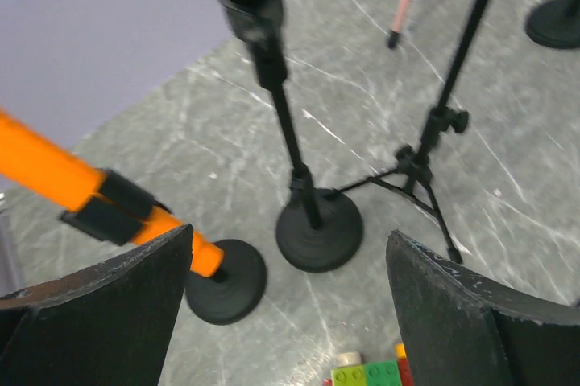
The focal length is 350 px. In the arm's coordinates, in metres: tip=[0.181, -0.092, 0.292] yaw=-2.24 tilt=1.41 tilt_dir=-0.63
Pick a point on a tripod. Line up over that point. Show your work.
Tripod: at (445, 118)
Spot straight below the gripper: (351, 334)
Offset right in the picture ~ 0.107 m
Offset up in the picture ~ 0.152 m
Picture right, in the arm's axes = (cos(yaw), sin(yaw)) = (cos(-2.24), sin(-2.24)) = (-0.620, -0.784)
Picture up, in the arm's axes = (-sin(yaw), cos(yaw)) = (0.784, -0.620)
Move = offset right * picture right + offset up * picture up = 0.107 * (-0.620, -0.784) + 0.152 * (0.784, -0.620) = (0.053, -0.178) m
New position = tip + move = (0.181, -0.092) + (0.053, -0.178) = (0.234, -0.270) m
Distance to move = sqrt(0.053**2 + (-0.178)**2) = 0.186 m
Already lined up (within 0.02 m)? 0.186 >= 0.02, so no
